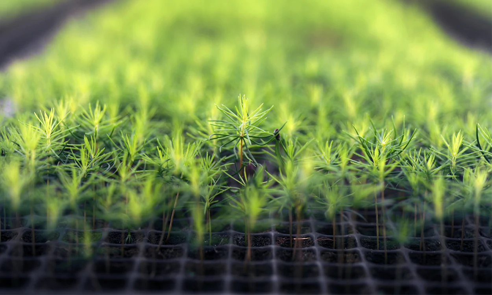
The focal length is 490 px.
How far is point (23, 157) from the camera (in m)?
0.437
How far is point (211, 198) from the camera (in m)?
0.429
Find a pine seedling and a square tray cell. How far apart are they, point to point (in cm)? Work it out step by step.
Pine seedling: at (251, 204), depth ~ 40.0 cm
Square tray cell: at (159, 268), depth ~ 41.8 cm
Gap in the image plane ~ 9.7 cm
Depth gap = 41.8 - 40.0 = 1.8 cm
Straight-line distance = sqrt(gap in the image plane**2 + depth gap**2) = sqrt(9.7**2 + 1.8**2) = 9.9 cm
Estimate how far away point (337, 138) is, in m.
0.530
